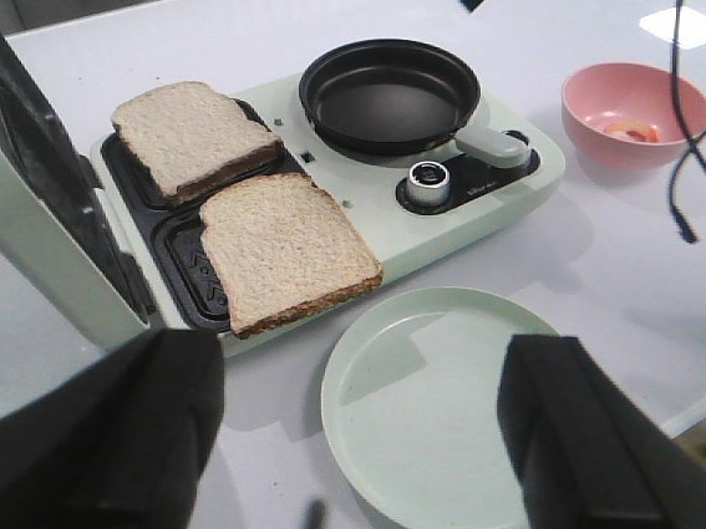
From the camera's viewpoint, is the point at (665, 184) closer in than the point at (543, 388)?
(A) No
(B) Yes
A
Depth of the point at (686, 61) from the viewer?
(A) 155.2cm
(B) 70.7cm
B
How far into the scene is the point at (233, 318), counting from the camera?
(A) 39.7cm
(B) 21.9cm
A
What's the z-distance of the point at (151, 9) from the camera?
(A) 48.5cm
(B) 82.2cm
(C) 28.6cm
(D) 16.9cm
B
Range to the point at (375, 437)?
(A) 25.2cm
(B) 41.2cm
B
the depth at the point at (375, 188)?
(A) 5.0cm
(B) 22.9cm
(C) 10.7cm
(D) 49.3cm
D
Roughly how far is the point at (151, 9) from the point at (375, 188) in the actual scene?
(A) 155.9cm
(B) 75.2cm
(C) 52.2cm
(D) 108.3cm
C
